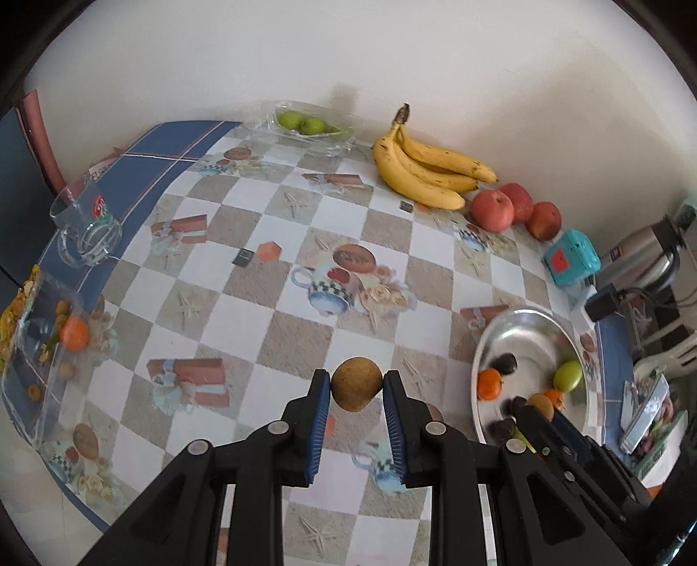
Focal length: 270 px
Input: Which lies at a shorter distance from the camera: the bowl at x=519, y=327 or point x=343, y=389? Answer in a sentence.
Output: Comparing the bowl at x=519, y=327 and point x=343, y=389, the smaller distance from the camera belongs to point x=343, y=389.
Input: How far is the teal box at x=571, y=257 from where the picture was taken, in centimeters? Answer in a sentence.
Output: Looking through the camera, the teal box at x=571, y=257 is about 33.8cm away.
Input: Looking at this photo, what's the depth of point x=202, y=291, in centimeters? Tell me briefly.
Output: The camera is separated from point x=202, y=291 by 26.8cm.
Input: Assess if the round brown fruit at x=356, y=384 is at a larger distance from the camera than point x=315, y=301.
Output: No
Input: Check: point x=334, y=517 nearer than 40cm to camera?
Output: Yes
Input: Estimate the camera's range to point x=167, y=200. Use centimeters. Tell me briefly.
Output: The camera sees point x=167, y=200 at a depth of 30.7cm.
